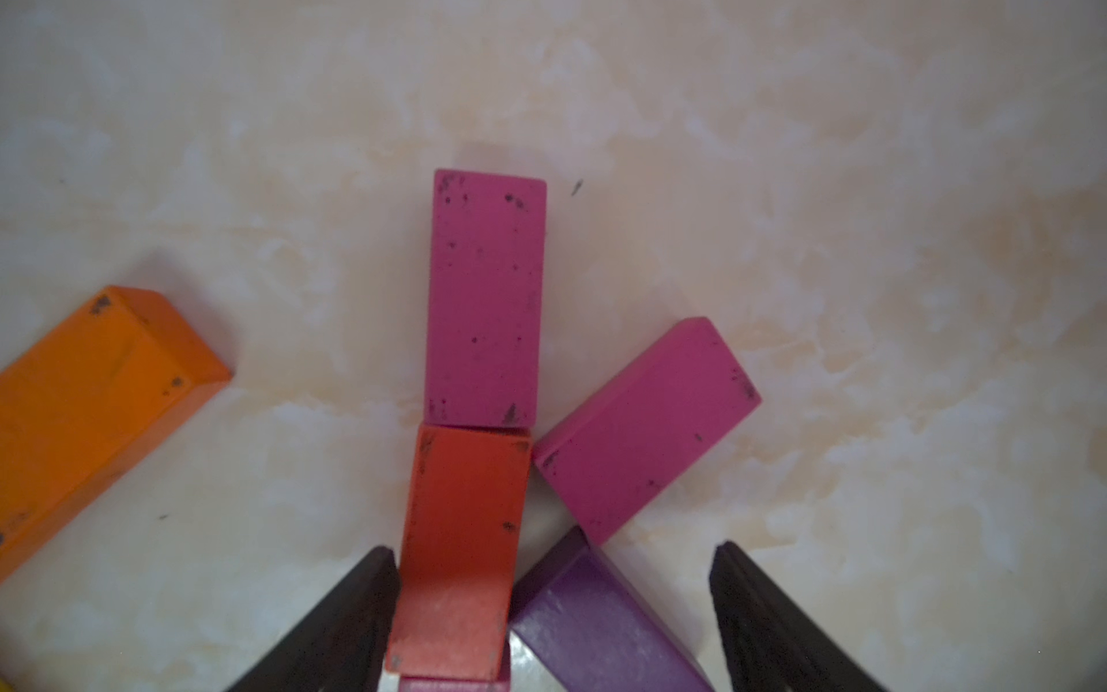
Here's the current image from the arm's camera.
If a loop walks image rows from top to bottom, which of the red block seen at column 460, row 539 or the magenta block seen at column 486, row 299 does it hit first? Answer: The magenta block
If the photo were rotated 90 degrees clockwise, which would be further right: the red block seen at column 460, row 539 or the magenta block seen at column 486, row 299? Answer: The magenta block
